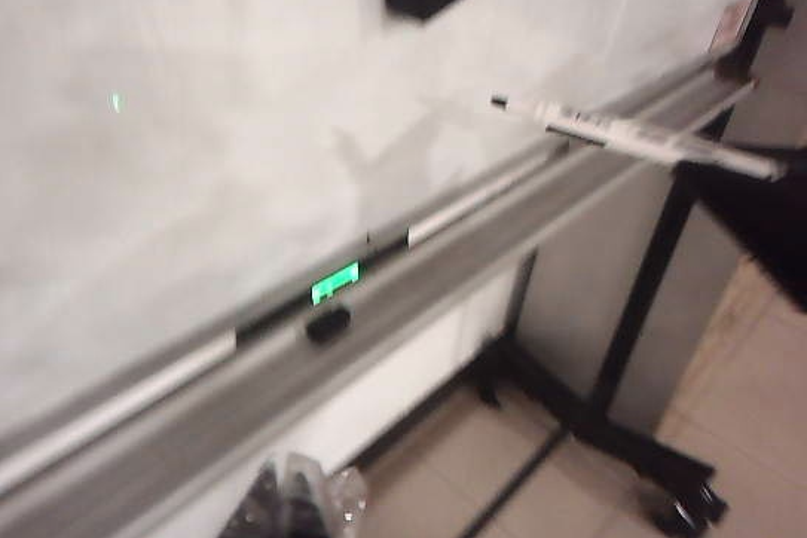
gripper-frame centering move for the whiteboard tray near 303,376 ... left 2 centimetres / down 23 centimetres
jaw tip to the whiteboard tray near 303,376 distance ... 37 centimetres
